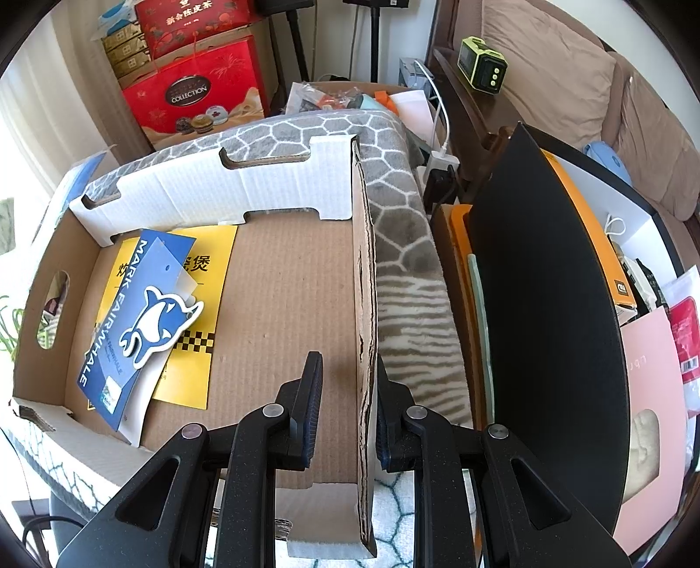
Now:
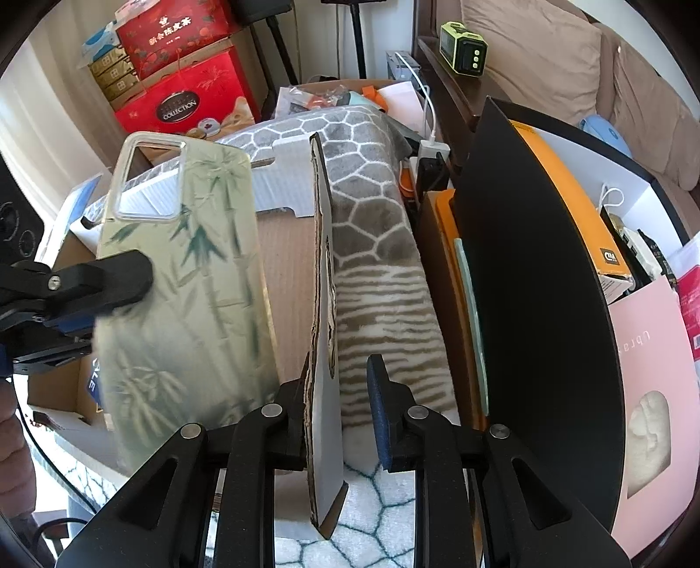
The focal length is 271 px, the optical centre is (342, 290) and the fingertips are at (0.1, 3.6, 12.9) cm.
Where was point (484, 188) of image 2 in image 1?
[503, 208]
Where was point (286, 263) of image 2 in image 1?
[309, 267]
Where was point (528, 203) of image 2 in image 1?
[553, 232]
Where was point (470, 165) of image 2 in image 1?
[491, 184]
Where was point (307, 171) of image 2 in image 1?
[343, 174]
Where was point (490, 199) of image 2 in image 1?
[511, 221]
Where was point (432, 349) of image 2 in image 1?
[454, 363]
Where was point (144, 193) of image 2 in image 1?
[157, 176]
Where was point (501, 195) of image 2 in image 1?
[524, 220]
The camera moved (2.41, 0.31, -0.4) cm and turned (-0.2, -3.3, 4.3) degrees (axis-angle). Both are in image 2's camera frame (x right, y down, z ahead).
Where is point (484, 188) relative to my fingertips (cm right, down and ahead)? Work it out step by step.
Match in image 1: (503, 208)
Lens distortion: too large to triangulate
Depth ≈ 16.4 cm
Right of the camera ≈ 10.1 cm
Down from the camera ≈ -7.3 cm
From the fingertips = (right, down, depth) - fingertips = (10.1, -7.3, 16.4) - (0.1, 3.6, 12.9) = (10.0, -10.9, 3.5) cm
Between the fingers? no
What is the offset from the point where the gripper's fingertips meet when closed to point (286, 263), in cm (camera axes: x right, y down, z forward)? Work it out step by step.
Match in image 1: (309, 267)
Lens distortion: small
Corrected for the turn = (309, 267) rotated by (0.2, 3.3, -4.3) degrees = (323, 268)
Parallax in x = 323 - 286 = 37 px
Pixels from centre = 323 - 342 = -19 px
Depth = (focal length * move right - pixels from centre * move ahead) / parallax = (271 * 2.41 - (-19) * (-0.4)) / 37 = (653.11 - 7.6) / 37 = 645.51 / 37 = 17.4 cm
Right of the camera = (x - centre x) * depth / focal length = (286 - 342) * 17.4 / 271 = -3.6 cm
Down from the camera = (y - centre y) * depth / focal length = (263 - 290) * 17.4 / 271 = -1.7 cm
From the fingertips = (right, down, depth) - fingertips = (-3.6, -1.7, 17.4) - (0.1, 3.6, 12.9) = (-3.7, -5.3, 4.5) cm
Between the fingers? no
